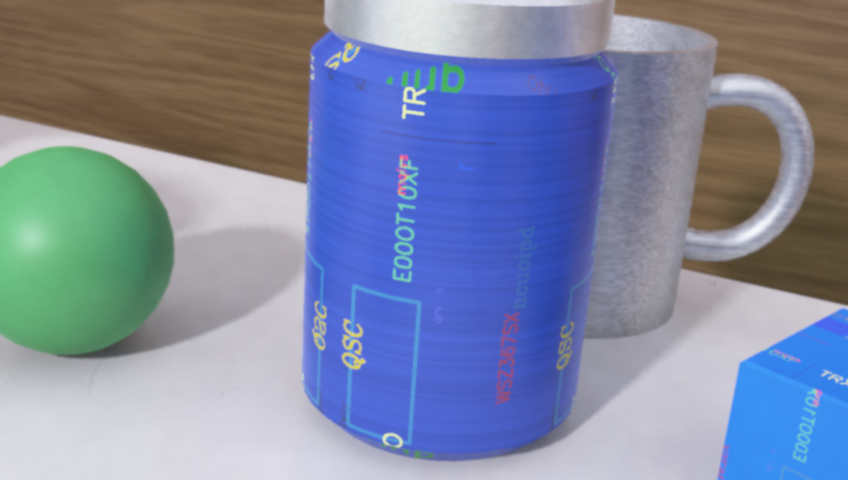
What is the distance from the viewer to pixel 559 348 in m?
0.259

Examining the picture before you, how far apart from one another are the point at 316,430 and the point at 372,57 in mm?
97

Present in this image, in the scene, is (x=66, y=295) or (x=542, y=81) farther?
(x=66, y=295)

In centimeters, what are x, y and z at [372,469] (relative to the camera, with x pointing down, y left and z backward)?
(5.5, 1.2, -25.8)

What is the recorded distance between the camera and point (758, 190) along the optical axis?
699 mm

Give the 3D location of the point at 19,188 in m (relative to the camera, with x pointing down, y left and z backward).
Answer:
(-0.013, 0.102, -0.274)

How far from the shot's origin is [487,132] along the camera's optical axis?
0.746 feet

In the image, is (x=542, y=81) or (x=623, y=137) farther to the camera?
(x=623, y=137)

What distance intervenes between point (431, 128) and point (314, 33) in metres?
0.601

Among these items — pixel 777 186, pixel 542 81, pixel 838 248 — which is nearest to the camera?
pixel 542 81

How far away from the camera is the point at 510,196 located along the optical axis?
23.4 cm

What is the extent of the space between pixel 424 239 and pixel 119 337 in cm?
10.3

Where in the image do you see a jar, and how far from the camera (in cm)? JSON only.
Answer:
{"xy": [453, 218], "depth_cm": 23.4}

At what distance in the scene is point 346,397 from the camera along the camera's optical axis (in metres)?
0.260

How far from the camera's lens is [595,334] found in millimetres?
332

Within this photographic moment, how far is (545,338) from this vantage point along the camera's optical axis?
0.253 meters

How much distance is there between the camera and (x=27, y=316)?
10.79 inches

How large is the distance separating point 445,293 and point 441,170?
0.028m
